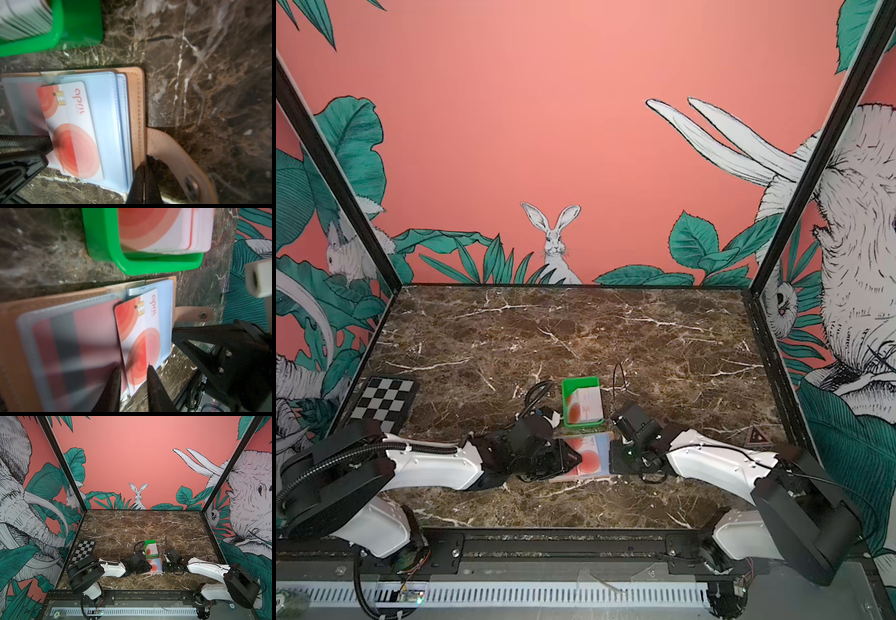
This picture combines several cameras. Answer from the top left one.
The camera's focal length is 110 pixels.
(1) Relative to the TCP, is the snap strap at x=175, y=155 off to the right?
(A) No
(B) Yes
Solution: (B)
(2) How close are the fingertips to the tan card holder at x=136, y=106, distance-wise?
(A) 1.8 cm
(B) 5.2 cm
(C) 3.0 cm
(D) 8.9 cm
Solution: (B)
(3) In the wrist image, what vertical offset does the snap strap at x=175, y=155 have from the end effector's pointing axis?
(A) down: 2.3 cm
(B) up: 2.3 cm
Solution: (B)
